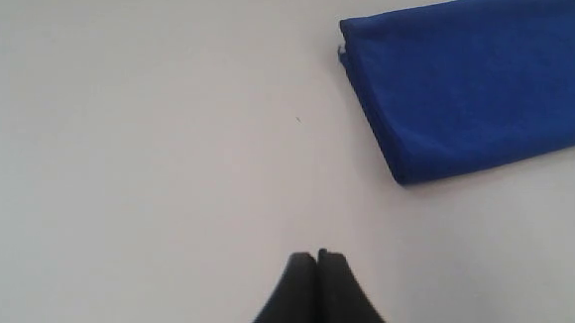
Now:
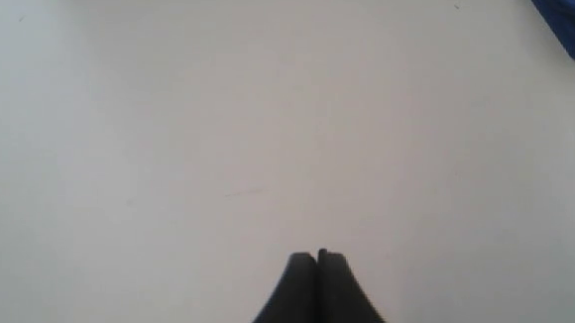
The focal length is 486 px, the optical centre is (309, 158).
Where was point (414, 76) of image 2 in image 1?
[266, 213]
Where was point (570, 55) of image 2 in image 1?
[394, 178]
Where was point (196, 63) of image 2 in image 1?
[45, 219]
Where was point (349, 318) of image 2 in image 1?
on the gripper
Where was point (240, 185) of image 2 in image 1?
out of view
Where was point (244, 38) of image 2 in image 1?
[93, 177]
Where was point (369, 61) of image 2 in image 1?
[223, 198]
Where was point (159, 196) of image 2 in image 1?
out of view
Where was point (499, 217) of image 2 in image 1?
out of view
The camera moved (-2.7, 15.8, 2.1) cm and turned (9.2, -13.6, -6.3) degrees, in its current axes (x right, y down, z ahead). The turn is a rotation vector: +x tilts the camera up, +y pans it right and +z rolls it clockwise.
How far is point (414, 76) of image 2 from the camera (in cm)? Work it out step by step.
Match in image 1: (266, 213)
Lens distortion: small
With the camera's turn undone = (266, 213) rotated by (-9.2, 13.6, 6.3) degrees = (372, 296)
Disparity in y = 296 - 76 = 220 px
Pixels from centre = 296 - 158 = 138 px
Depth = (focal length * move down - pixels from centre * move ahead) / disparity = (486 * 15.8 - 138 * 2.1) / 220 = (7678.8 - 289.8) / 220 = 7389 / 220 = 33.6 cm
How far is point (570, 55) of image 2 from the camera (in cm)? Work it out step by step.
Match in image 1: (394, 178)
Lens distortion: small
With the camera's turn undone = (394, 178) rotated by (-9.2, 13.6, 6.3) degrees = (516, 279)
Disparity in y = 279 - 55 = 224 px
Pixels from centre = 279 - 158 = 121 px
Depth = (focal length * move down - pixels from centre * move ahead) / disparity = (486 * 15.8 - 121 * 2.1) / 224 = (7678.8 - 254.1) / 224 = 7424.7 / 224 = 33.1 cm
